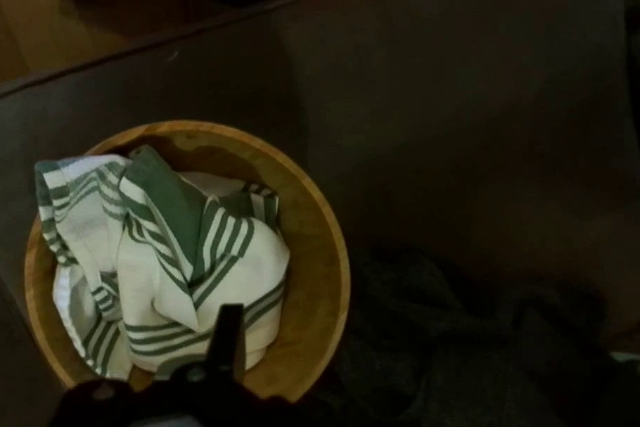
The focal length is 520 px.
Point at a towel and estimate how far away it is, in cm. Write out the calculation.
Position in the image: (165, 243)
Opposite edges: (55, 278), (283, 243)
Apparent size = √((283 − 55)² + (278 − 243)²) = 231 px
Real size ≈ 21.1 cm
Distance = focal length × real size / apparent size = 520 × 21.1 / 231 = 47.5 cm
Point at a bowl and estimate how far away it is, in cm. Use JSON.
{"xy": [203, 146], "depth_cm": 47.7}
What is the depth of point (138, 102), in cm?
54.5
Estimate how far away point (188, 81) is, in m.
0.55
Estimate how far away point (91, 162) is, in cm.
41.1
